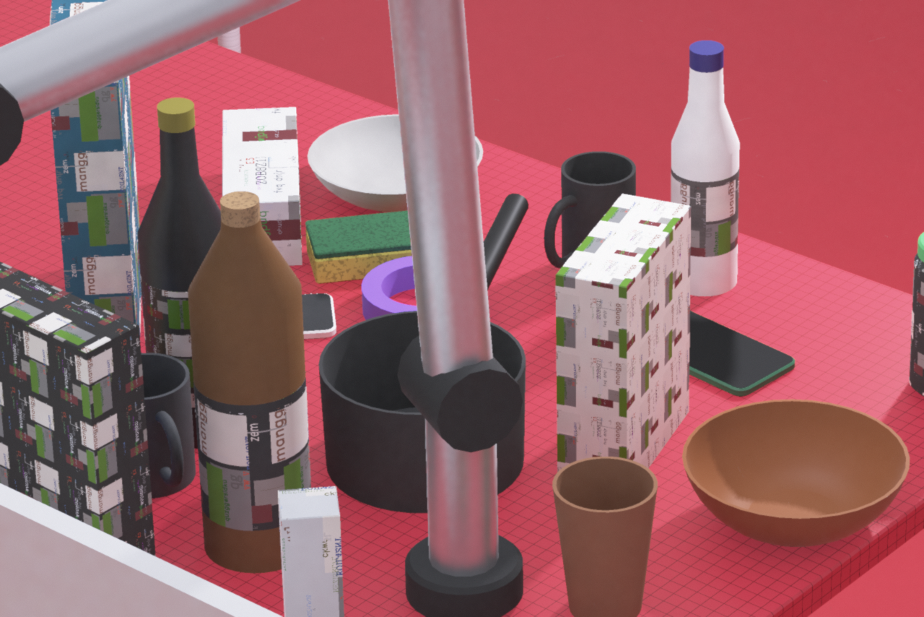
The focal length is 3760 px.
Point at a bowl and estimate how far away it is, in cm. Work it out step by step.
Pixel: (795, 469)
Edges: (686, 473), (907, 473)
Size in the image = 907 - 686 = 221 px
Physical size: about 17.6 cm
Distance from the camera = focal length * physical size / size in the image = 3760 * 17.6 / 221 = 299.4 cm
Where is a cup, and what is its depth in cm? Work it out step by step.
Pixel: (605, 533)
Edges: (559, 536), (650, 536)
Size in the image = 650 - 559 = 91 px
Physical size: about 7.0 cm
Distance from the camera = focal length * physical size / size in the image = 3760 * 7.0 / 91 = 289.2 cm
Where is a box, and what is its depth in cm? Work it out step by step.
Pixel: (266, 170)
Edges: (222, 189), (298, 186)
Size in the image = sqrt((298 - 222)^2 + (189 - 186)^2) = 76 px
Physical size: about 7.0 cm
Distance from the camera = focal length * physical size / size in the image = 3760 * 7.0 / 76 = 346.3 cm
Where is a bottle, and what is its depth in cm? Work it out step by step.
Pixel: (708, 173)
Edges: (704, 40), (704, 295)
Size in the image = 295 - 40 = 255 px
Physical size: about 23.6 cm
Distance from the camera = focal length * physical size / size in the image = 3760 * 23.6 / 255 = 348.0 cm
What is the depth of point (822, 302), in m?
3.343
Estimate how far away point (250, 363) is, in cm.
288.7
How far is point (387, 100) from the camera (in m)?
5.429
